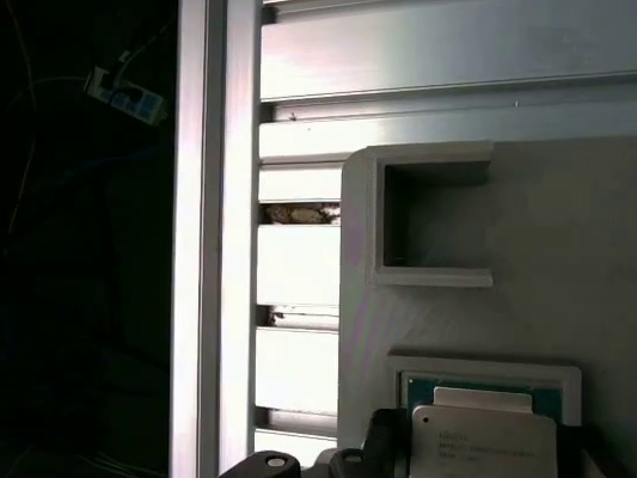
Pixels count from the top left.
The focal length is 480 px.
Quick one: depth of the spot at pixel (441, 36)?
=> Roughly 16.0 cm from the viewpoint.
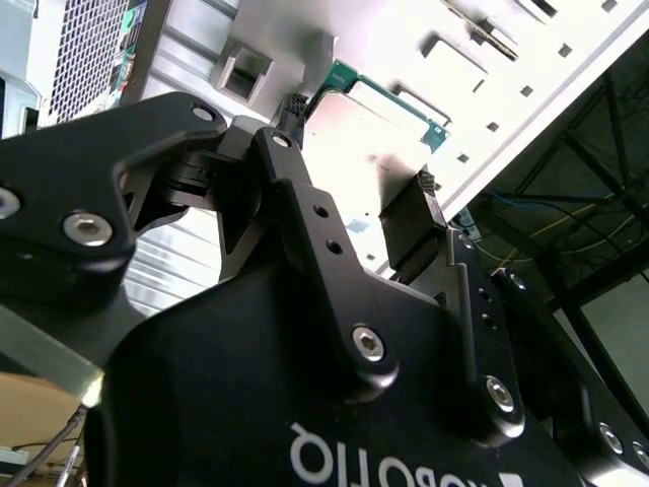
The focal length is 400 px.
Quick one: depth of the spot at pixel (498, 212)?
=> Roughly 145.2 cm from the viewpoint.
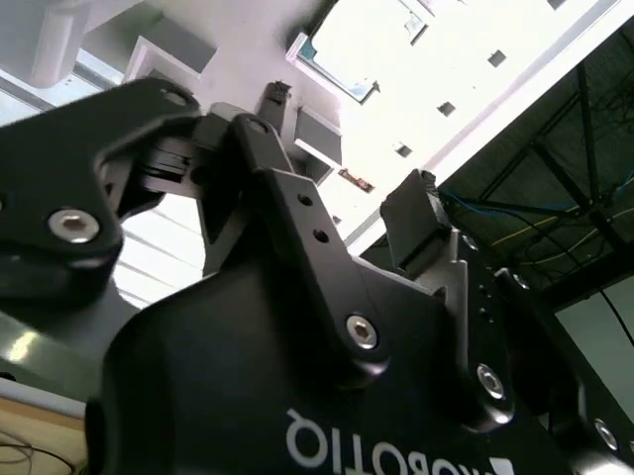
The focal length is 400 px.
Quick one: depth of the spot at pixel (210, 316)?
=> Roughly 6.7 cm from the viewpoint.
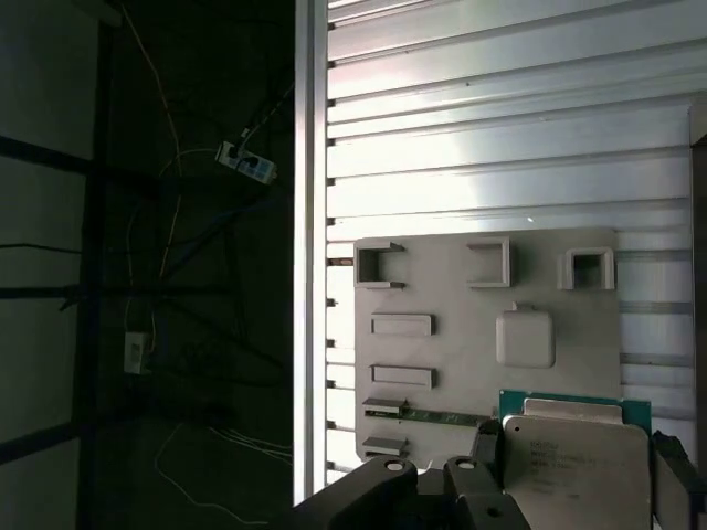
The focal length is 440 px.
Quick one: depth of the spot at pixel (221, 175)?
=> Roughly 141.2 cm from the viewpoint.
